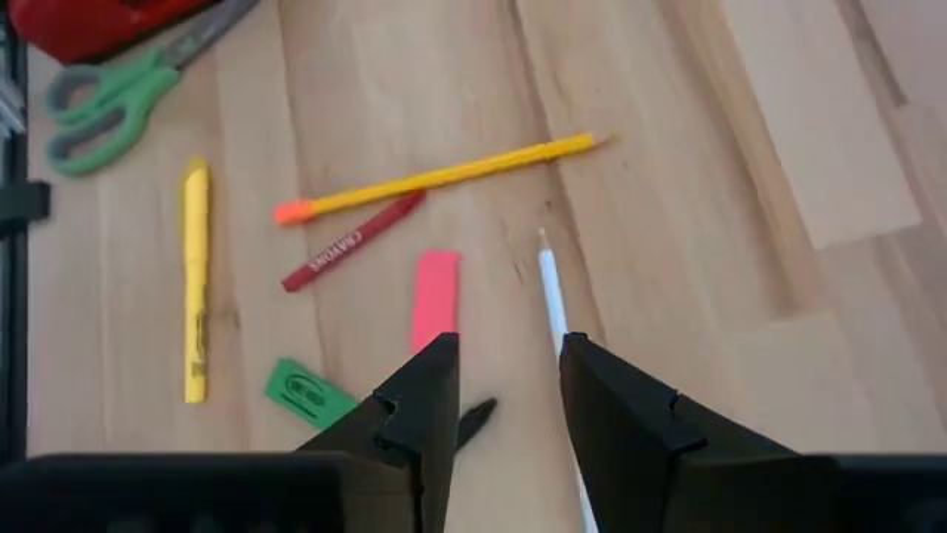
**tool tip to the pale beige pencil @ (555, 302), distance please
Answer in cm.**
11.3

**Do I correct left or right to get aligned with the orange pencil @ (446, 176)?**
left

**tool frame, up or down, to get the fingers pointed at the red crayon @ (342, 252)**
down

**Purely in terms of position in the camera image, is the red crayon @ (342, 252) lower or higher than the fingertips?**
higher

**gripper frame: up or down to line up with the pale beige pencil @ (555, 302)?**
down

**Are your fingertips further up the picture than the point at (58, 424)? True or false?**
true

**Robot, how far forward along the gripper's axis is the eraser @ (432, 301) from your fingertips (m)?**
0.116

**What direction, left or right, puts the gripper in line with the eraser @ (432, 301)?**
left

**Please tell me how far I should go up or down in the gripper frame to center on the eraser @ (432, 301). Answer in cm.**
down 3.9

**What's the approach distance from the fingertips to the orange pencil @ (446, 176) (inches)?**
5.7

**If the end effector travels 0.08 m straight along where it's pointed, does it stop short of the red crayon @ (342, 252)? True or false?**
true

